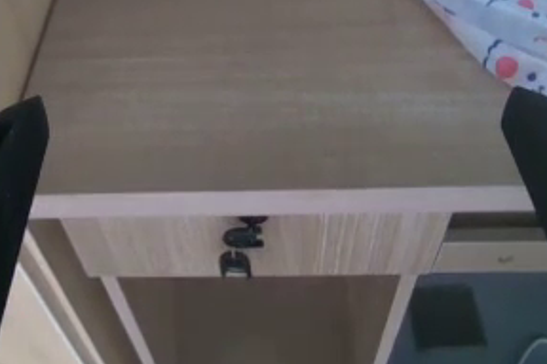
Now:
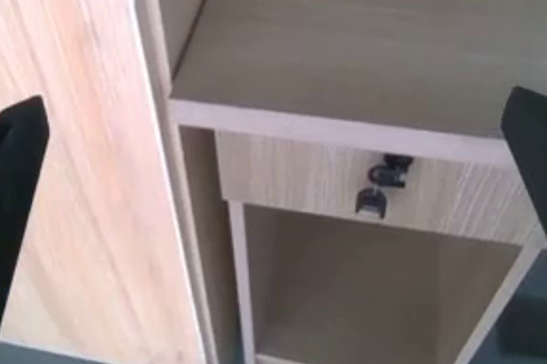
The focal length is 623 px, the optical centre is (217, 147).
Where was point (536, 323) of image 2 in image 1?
[445, 312]
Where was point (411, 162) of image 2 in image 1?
[265, 220]
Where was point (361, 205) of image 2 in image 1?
[226, 268]
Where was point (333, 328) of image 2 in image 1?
[250, 362]
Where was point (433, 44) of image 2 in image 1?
[273, 89]
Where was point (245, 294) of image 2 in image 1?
[145, 355]
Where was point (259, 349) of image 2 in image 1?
out of view
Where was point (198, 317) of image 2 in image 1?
out of view
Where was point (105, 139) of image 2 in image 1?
out of view
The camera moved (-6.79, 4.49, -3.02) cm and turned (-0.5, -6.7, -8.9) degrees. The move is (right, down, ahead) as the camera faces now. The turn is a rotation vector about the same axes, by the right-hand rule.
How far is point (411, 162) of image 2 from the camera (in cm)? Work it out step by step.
Same point in image 1: (265, 220)
Lens distortion: small
With the camera's turn undone = (265, 220) rotated by (0.5, 6.7, 8.9) degrees = (327, 228)
Disparity in x = 327 - 411 = -84 px
Pixels from centre = 327 - 217 = 110 px
Depth = (focal length * move right - pixels from centre * move ahead) / disparity = (623 * (-6.79) - 110 * (-3.02)) / (-84) = (-4230.17 - (-332.2)) / (-84) = -3897.97 / (-84) = 46.4 cm
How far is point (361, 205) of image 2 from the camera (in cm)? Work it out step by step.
Same point in image 1: (226, 268)
Lens distortion: small
With the camera's turn undone = (226, 268) rotated by (0.5, 6.7, 8.9) degrees = (280, 269)
Disparity in x = 280 - 361 = -81 px
Pixels from centre = 280 - 217 = 63 px
Depth = (focal length * move right - pixels from centre * move ahead) / disparity = (623 * (-6.79) - 63 * (-3.02)) / (-81) = (-4230.17 - (-190.26)) / (-81) = -4039.91 / (-81) = 49.9 cm
